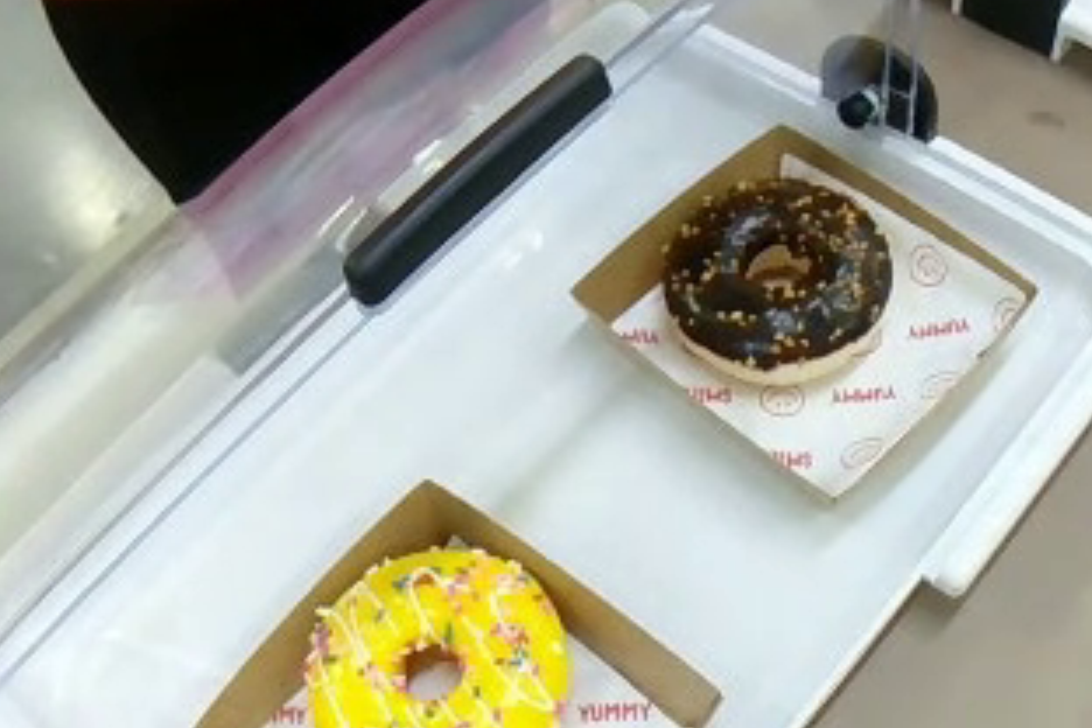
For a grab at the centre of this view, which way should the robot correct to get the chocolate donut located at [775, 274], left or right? Right.
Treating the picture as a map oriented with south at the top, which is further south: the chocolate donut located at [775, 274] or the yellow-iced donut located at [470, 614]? The chocolate donut.
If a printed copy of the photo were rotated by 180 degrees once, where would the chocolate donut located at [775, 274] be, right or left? Left.
